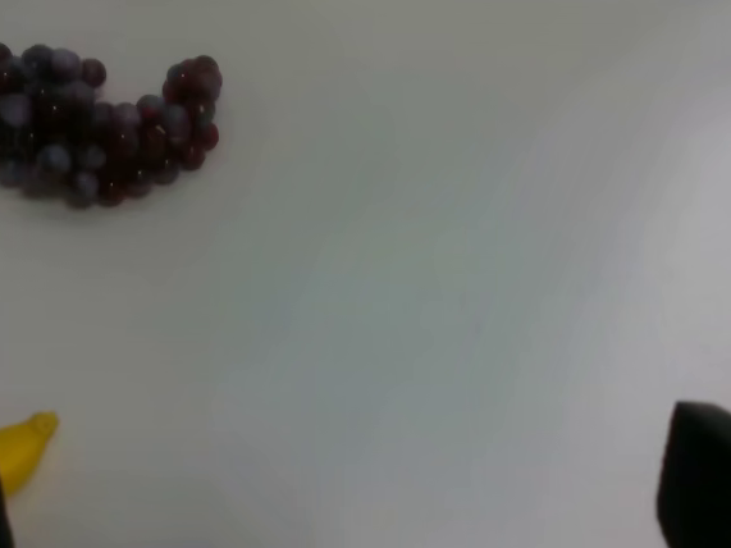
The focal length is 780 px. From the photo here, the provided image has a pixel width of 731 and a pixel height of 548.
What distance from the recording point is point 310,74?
55.3cm

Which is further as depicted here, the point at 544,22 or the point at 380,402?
the point at 544,22

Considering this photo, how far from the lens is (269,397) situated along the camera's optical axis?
404 mm

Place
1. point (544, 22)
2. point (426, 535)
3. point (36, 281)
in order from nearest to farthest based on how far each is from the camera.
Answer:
point (426, 535) < point (36, 281) < point (544, 22)

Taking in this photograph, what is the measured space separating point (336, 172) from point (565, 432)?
0.708ft

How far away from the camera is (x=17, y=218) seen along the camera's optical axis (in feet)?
1.588

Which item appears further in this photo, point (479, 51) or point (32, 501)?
point (479, 51)

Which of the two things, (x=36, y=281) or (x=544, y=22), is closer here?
(x=36, y=281)

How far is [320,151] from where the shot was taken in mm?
509

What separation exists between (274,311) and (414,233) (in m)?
0.096

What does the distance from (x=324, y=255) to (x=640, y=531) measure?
0.223 m

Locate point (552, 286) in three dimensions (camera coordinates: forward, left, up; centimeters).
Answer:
(43.9, -10.5, -0.7)

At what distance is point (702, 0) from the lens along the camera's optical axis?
0.584 metres

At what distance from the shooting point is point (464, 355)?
0.415 metres

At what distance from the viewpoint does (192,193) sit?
19.35 inches

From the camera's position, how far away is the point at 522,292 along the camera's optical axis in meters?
0.437

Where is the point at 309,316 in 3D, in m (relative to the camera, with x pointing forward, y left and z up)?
(0.433, 0.031, -0.024)

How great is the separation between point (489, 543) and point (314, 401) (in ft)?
0.364

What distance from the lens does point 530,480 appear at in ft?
1.221

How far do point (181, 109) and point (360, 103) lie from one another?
0.407ft

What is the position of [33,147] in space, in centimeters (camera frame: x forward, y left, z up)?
(45.9, 18.9, 7.2)

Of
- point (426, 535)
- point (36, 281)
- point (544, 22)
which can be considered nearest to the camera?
point (426, 535)

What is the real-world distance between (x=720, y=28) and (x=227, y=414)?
0.437 metres
